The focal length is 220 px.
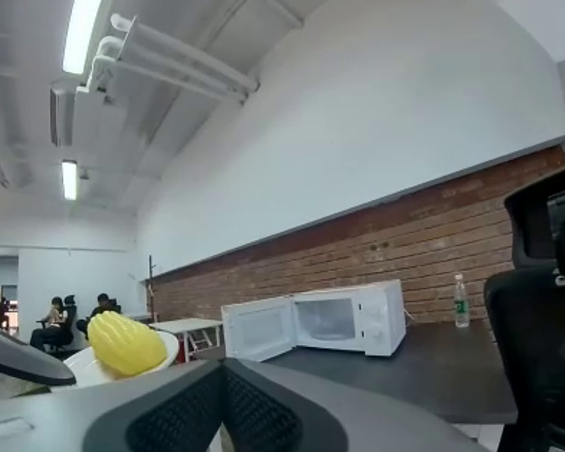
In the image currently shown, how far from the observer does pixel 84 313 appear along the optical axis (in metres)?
2.80

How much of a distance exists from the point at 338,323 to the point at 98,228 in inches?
189.96

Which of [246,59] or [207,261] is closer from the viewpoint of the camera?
[246,59]

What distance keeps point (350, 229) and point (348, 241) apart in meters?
0.07

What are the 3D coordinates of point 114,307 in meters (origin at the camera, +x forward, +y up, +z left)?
(2.989, -1.450, 3.011)

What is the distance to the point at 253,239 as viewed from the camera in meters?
1.72

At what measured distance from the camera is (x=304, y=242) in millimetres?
1575

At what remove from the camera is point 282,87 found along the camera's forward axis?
166.6 centimetres

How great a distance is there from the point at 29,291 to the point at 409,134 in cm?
548.6

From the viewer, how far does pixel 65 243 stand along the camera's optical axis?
9.619 ft

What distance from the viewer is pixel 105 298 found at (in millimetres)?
2895

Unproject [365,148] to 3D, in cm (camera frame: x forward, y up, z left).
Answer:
(121.6, 42.9, -47.2)

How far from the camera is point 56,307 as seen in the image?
2.31 metres

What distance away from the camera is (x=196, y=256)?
2.28m

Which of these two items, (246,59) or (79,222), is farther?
(79,222)

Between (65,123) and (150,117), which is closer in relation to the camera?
(65,123)

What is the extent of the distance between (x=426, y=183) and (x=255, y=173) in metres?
1.21

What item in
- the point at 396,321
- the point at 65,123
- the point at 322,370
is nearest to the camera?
the point at 322,370

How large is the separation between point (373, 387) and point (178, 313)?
2967 mm

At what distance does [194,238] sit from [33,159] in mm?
3083

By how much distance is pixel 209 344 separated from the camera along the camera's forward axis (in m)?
1.80

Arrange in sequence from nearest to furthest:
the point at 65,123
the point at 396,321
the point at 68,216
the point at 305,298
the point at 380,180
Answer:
the point at 396,321, the point at 305,298, the point at 380,180, the point at 65,123, the point at 68,216

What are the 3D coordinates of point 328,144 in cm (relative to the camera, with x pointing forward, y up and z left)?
(137.0, 50.5, -29.6)
